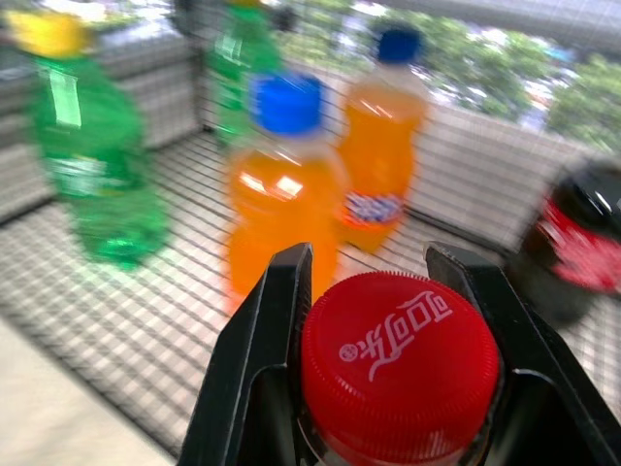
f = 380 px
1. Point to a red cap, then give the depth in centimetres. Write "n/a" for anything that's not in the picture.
400,361, 6.0 centimeters
